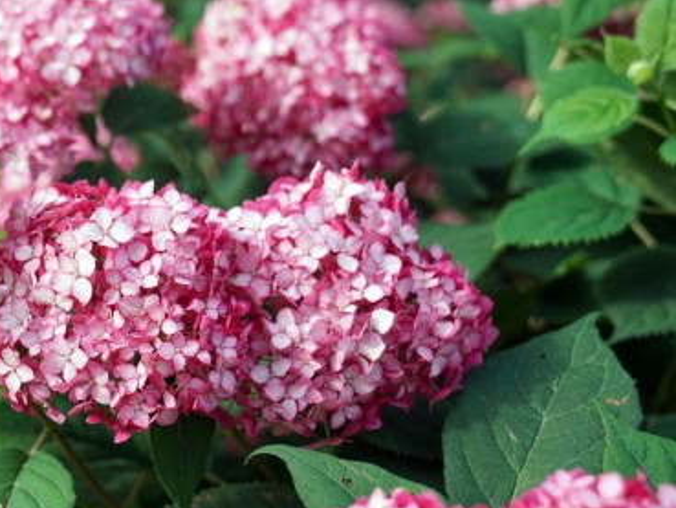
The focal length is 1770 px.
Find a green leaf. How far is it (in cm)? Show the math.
Pixel: (534, 415)
Edge pixels: (447, 483), (612, 353)
Size in pixels = √((612 − 447)² + (483 − 353)²) = 210 px
Physical size ≈ 9.1 cm
Depth = focal length × physical size ÷ size in pixels = 1770 × 9.1 ÷ 210 = 76.7 cm
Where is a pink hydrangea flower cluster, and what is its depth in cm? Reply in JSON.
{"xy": [228, 307], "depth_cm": 73.7}
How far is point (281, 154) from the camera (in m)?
0.948
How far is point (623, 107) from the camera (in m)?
0.836
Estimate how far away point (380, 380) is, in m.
0.753
